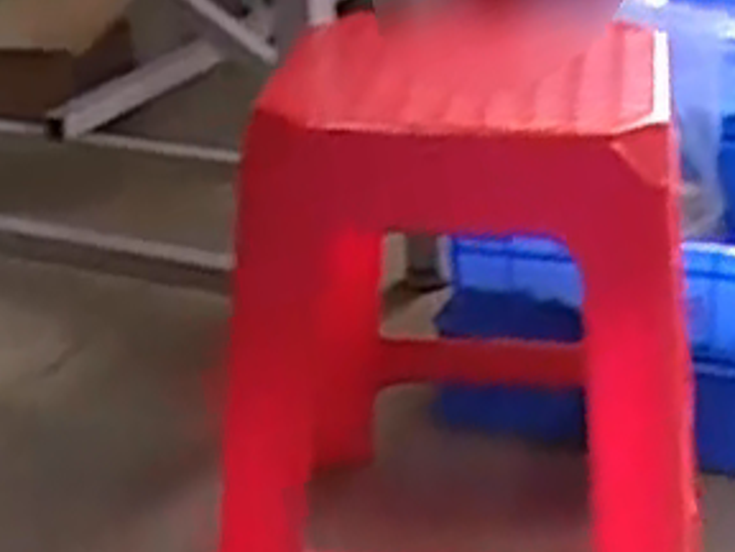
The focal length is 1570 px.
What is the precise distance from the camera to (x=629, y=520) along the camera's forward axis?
102.4cm

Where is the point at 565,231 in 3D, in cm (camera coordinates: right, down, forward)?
(12.0, -2.7, 95.0)

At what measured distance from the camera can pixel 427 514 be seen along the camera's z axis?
1.279 metres

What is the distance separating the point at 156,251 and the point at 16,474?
13.40 inches

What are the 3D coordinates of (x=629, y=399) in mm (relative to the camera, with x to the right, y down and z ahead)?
(170, 80, 1010)

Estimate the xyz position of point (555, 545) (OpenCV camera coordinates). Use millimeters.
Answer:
(159, 228, 1318)

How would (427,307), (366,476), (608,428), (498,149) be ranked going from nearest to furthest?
1. (498,149)
2. (608,428)
3. (366,476)
4. (427,307)

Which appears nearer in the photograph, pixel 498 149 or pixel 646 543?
pixel 498 149

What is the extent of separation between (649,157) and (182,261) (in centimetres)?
64.8

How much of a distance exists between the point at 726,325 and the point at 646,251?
352 millimetres

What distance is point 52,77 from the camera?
2.458 metres

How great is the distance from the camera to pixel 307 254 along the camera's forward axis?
106.0cm

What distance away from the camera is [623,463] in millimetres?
1016

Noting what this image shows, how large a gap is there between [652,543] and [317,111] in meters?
0.360

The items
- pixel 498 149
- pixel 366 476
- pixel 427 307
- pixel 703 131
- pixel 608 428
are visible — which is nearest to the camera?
pixel 498 149

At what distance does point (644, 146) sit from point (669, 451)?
20.9 centimetres

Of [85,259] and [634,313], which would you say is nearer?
[634,313]

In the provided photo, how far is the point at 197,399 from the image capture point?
1.462 m

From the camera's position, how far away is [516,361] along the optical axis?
1307mm

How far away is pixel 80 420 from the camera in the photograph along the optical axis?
166.4 cm

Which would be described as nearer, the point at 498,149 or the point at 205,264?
the point at 498,149

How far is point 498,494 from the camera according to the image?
1.307m

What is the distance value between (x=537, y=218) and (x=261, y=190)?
0.173m
